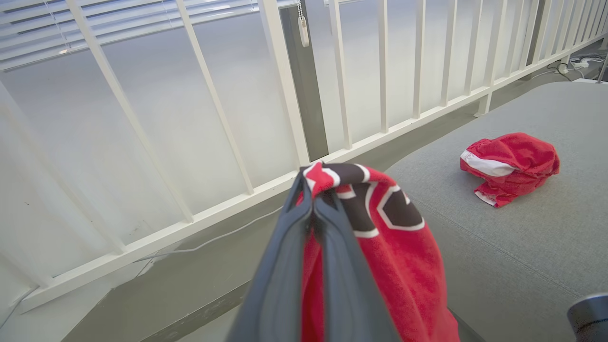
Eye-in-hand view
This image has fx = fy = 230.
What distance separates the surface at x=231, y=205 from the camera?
0.751m
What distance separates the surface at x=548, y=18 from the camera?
1.227m
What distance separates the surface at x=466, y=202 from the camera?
0.477m
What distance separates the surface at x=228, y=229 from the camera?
0.938m
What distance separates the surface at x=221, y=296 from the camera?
0.689m
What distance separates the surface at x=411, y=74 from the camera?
1.077m
